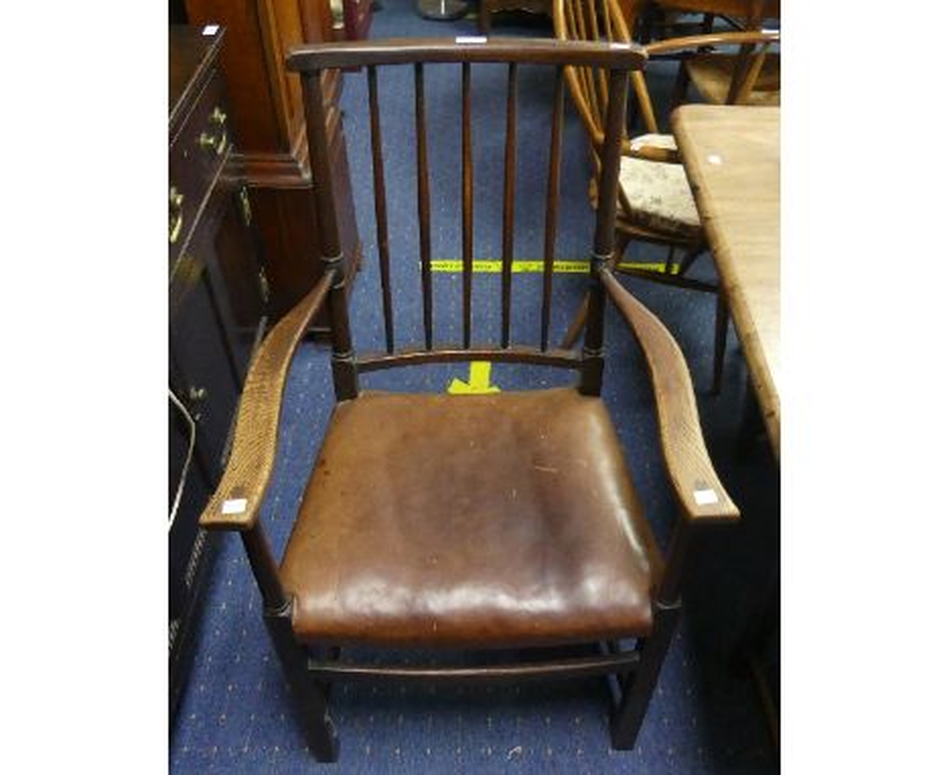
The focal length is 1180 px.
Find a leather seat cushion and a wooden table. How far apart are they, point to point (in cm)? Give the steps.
Leather seat cushion: pixel (471, 526), depth ≈ 155.1 cm
Wooden table: pixel (741, 228), depth ≈ 159.3 cm
Gap in the image plane ≈ 54.0 cm
Depth gap = 159.3 − 155.1 = 4.2 cm
Distance = √(gap in the image plane² + depth gap²) = √(54.0² + 4.2²) = 54.2 cm
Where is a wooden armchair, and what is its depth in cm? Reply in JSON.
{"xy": [469, 453], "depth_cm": 164.6}
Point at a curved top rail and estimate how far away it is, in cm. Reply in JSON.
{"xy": [465, 53], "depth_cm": 152.2}
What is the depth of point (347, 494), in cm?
158.8
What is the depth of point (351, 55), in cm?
150.2
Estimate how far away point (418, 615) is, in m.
1.465
